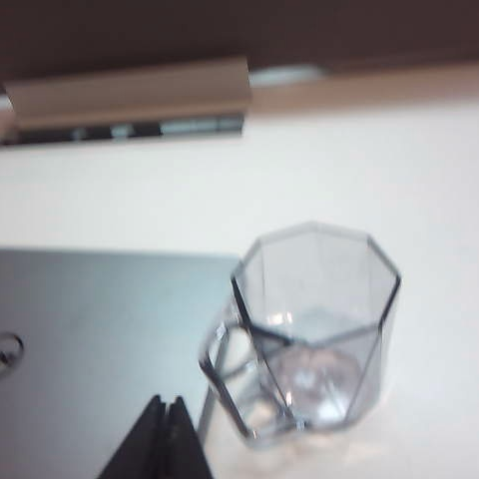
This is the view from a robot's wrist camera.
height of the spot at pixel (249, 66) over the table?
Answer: 0.032 m.
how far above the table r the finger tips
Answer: 0.180 m.
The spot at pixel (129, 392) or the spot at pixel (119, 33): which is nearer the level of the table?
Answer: The spot at pixel (129, 392).
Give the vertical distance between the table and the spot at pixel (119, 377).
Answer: 0.020 m.
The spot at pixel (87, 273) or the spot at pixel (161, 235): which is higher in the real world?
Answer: The spot at pixel (87, 273).
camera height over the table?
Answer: 0.268 m.
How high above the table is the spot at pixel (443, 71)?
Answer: 0.000 m.
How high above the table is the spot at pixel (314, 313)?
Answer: 0.018 m.
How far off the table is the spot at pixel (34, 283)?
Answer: 0.020 m.
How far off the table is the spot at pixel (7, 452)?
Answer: 0.019 m.
